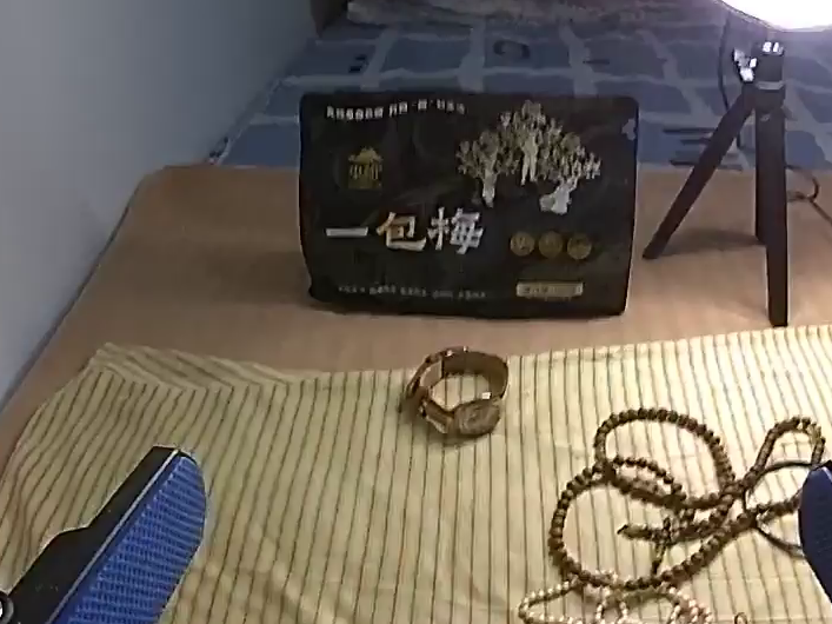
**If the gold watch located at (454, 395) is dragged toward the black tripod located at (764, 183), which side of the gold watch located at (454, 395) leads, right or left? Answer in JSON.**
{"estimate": "right"}

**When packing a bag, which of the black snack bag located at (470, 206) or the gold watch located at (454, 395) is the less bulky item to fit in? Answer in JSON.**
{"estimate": "the gold watch"}

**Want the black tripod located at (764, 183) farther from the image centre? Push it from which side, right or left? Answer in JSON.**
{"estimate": "left"}

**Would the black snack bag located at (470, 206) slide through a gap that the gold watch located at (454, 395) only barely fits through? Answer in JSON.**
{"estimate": "no"}

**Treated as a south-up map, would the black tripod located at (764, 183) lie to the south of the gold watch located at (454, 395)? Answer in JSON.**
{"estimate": "yes"}

